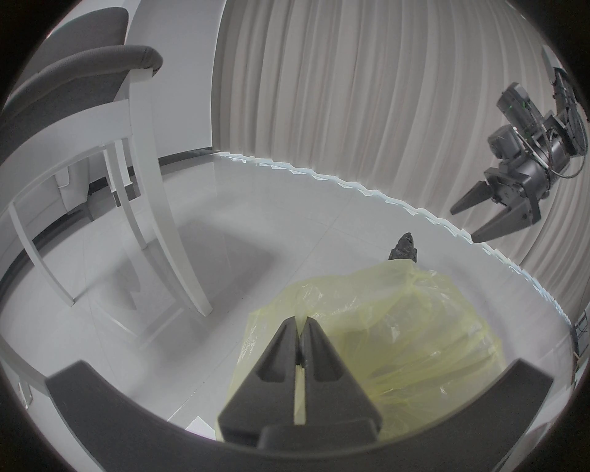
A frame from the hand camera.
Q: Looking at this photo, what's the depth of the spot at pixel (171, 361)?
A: The camera is 21.1 cm from the spot at pixel (171, 361).
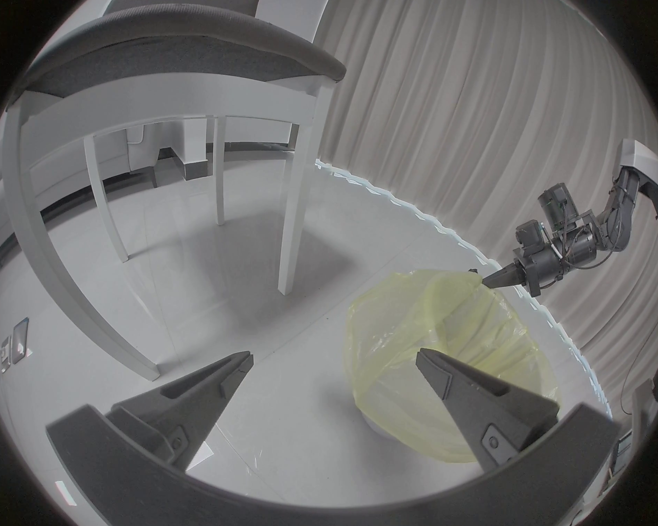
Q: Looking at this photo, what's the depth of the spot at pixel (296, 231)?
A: The camera is 32.4 cm from the spot at pixel (296, 231).
